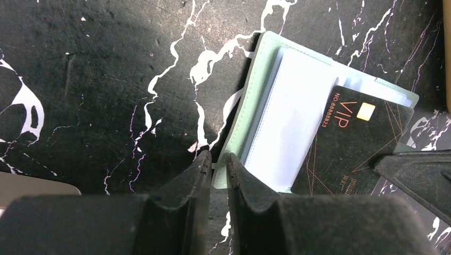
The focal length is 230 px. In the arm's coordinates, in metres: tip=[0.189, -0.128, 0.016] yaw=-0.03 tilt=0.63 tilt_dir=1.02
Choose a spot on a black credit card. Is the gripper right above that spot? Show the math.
Black credit card: pixel (353, 143)
Spot straight below the gripper: (216, 155)
Gap right in the image ≈ 0.092 m
Gap up in the image ≈ 0.006 m
Image right, in the arm's axes = (cos(yaw), sin(yaw)) = (cos(-0.03), sin(-0.03)) = (1.000, -0.030)
Image up, in the arm's axes = (-sin(yaw), cos(yaw)) = (0.030, 1.000)
Move = gap right · image right + gap up · image up = 0.092 · (1.000, -0.030) + 0.006 · (0.030, 1.000) = (0.092, 0.003) m
Target = tip + move = (0.189, -0.128) + (0.092, 0.003) = (0.281, -0.125) m
Length of the move = √(0.092² + 0.003²) = 0.092 m
Lined up (within 0.02 m)? 0.092 ≥ 0.02, so no
